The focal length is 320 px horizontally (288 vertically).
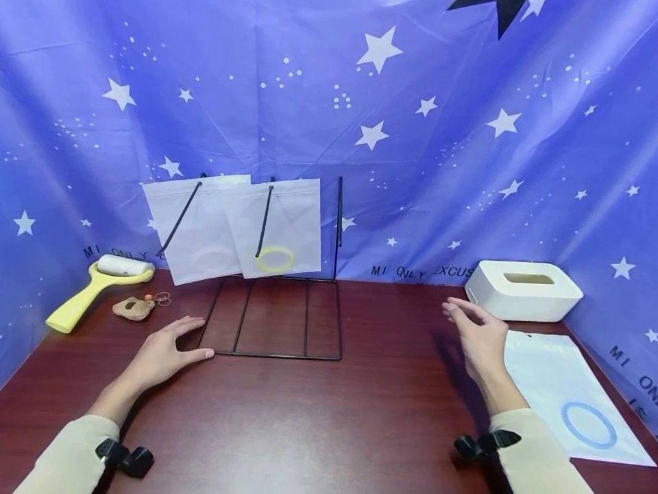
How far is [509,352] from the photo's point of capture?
24.05 inches

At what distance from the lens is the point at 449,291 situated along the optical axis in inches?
29.77

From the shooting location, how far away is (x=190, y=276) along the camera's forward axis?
1.991ft

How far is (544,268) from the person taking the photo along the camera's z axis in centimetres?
69.2

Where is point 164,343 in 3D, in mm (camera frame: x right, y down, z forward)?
(-262, 171, 496)

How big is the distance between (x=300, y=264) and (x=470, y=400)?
39.3 centimetres

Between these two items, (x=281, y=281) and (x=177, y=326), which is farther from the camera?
(x=281, y=281)

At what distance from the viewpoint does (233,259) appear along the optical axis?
1.976 ft

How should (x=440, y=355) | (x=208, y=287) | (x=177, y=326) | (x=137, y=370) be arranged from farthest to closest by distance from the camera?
1. (x=208, y=287)
2. (x=440, y=355)
3. (x=177, y=326)
4. (x=137, y=370)

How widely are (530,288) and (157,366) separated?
2.256 ft

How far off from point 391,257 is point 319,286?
6.94 inches

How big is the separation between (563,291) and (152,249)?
844 millimetres

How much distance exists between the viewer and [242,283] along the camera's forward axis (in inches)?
27.39

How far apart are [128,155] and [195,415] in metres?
0.473

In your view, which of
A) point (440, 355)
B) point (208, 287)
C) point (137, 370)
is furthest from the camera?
point (208, 287)

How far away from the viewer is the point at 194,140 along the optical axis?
49.0cm

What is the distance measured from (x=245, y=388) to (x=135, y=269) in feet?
1.195

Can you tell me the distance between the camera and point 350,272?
0.729m

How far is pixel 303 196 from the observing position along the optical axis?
1.739 feet

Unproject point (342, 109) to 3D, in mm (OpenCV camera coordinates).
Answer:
(19, -215, 452)

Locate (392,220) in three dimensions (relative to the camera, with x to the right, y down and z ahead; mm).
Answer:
(131, -60, 671)

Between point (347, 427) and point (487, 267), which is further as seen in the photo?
point (487, 267)

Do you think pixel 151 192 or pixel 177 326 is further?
pixel 177 326
